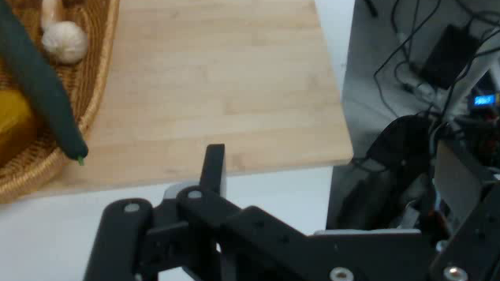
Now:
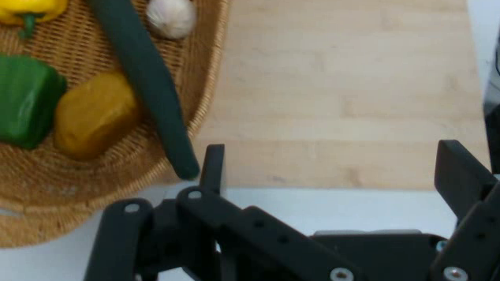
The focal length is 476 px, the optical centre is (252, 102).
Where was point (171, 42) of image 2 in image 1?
[67, 67]
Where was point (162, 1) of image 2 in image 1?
[55, 29]
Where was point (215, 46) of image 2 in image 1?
[102, 56]
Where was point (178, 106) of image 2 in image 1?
[68, 102]
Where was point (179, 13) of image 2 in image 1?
[71, 38]
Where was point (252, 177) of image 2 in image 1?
[147, 173]
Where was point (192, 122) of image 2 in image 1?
[82, 117]
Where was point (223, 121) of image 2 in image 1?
[118, 129]
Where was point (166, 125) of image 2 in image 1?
[56, 117]
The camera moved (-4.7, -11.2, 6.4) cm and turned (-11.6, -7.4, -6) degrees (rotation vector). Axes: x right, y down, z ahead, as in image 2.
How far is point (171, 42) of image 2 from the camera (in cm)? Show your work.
Same point in image 1: (67, 67)
Lens distortion: small
Without the rotation = (67, 67) rotated by (11.6, 7.4, 6) degrees = (139, -45)
Parallax in y = -45 - 42 = -87 px
Pixels from centre = -45 - 102 = -147 px
Depth = (focal length · move down - pixels from centre · move ahead) / parallax = (476 · (-11.2) - (-147) · 6.4) / (-87) = (-5331.2 - (-940.8)) / (-87) = -4390.4 / (-87) = 50.5 cm
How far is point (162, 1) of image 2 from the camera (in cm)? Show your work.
Same point in image 1: (55, 29)
Lens distortion: small
Without the rotation = (55, 29) rotated by (11.6, 7.4, 6) degrees = (129, -86)
Parallax in y = -86 - 1 = -87 px
Pixels from centre = -86 - 102 = -188 px
Depth = (focal length · move down - pixels from centre · move ahead) / parallax = (476 · (-11.2) - (-188) · 6.4) / (-87) = (-5331.2 - (-1203.2)) / (-87) = -4128 / (-87) = 47.4 cm
